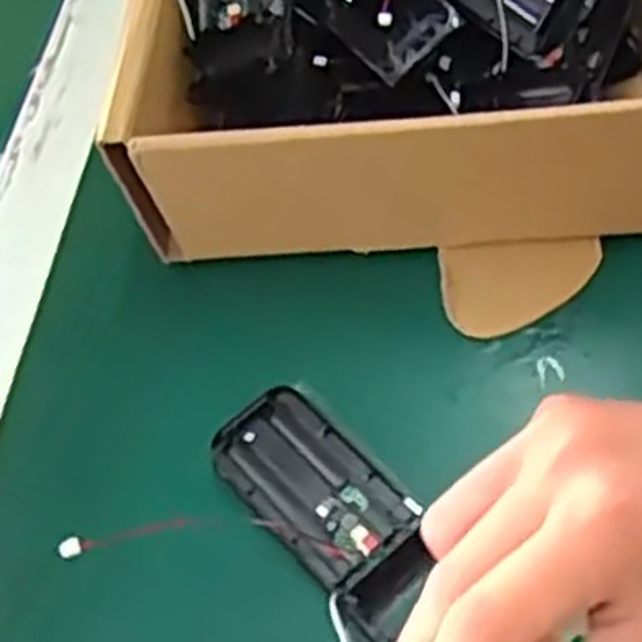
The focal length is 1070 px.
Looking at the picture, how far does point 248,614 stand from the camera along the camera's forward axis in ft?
1.162

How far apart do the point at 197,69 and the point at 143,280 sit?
8.9 cm

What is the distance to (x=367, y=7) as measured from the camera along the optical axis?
0.440 m

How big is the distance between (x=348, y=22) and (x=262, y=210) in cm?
9.5

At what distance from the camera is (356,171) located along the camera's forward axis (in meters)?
0.386

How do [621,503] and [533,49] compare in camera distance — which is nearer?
[621,503]

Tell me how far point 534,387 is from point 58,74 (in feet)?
0.949

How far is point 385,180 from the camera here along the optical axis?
392 millimetres

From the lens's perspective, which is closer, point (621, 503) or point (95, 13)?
point (621, 503)

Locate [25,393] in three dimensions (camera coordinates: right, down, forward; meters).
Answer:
(-0.113, 0.028, 0.430)

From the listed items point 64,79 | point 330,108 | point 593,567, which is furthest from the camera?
point 64,79

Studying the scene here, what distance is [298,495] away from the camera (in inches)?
14.54

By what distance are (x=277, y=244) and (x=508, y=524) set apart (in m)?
0.189

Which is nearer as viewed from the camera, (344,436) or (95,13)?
(344,436)

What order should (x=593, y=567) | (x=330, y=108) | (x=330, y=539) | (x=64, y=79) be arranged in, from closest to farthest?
(x=593, y=567) < (x=330, y=539) < (x=330, y=108) < (x=64, y=79)

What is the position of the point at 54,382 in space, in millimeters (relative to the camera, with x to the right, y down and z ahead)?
(-102, 24, 431)

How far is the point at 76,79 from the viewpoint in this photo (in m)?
0.527

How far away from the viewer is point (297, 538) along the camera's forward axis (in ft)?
1.177

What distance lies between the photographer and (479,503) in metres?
0.296

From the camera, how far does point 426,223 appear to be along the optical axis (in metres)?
0.415

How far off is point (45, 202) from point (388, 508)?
21.8cm

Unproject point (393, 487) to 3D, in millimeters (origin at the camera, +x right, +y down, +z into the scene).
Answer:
(25, 56, 365)

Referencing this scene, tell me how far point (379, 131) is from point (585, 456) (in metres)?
0.146
